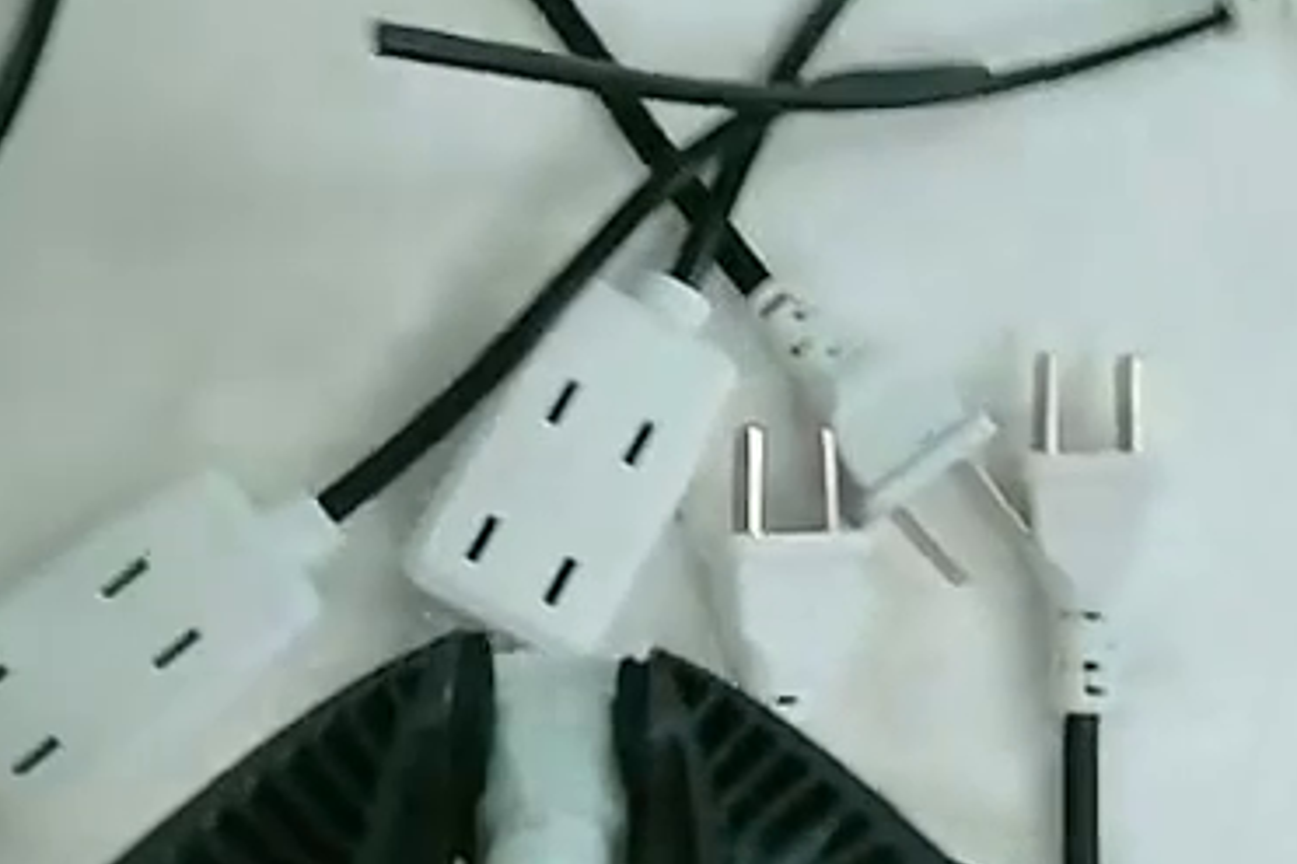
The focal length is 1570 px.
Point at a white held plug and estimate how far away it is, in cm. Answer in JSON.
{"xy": [540, 841], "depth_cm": 11.7}
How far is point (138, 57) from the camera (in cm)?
23.7
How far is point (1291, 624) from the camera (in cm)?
23.9
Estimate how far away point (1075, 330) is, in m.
0.243
